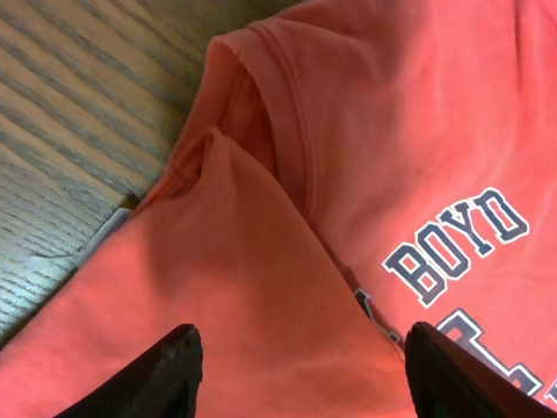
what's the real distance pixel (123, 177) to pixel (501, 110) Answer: 0.212 m or so.
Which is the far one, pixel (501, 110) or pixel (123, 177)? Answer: I think pixel (501, 110).
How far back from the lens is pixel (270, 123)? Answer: 0.177 m or so.
